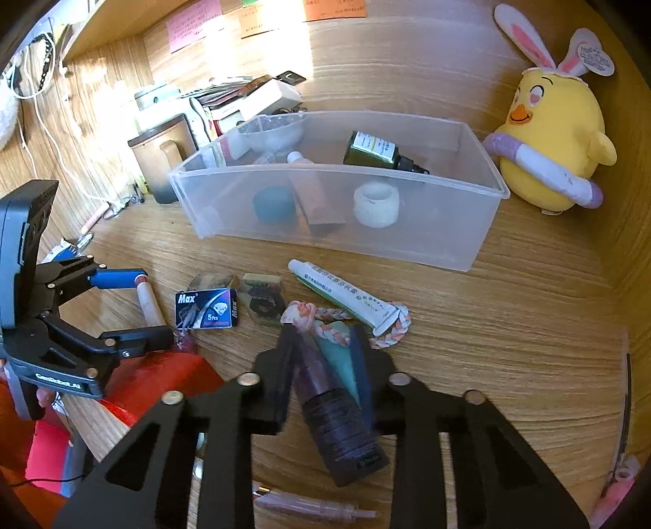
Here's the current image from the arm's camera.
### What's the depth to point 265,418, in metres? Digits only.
0.062

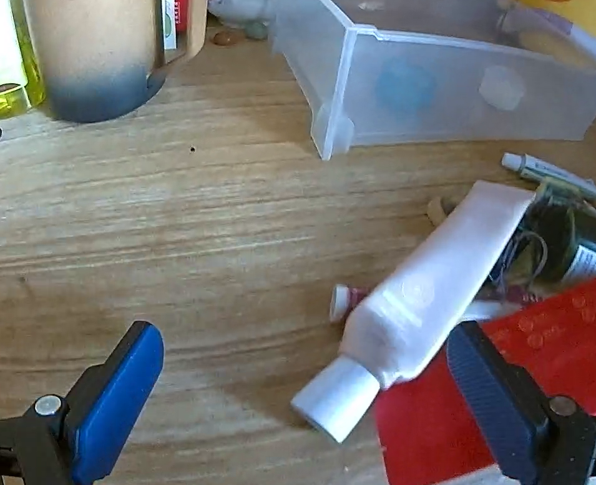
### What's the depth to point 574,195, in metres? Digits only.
0.164

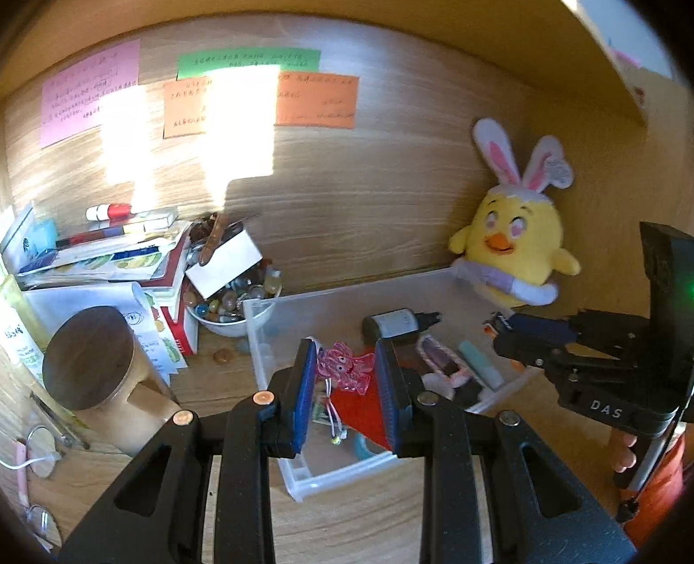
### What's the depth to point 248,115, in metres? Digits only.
0.224

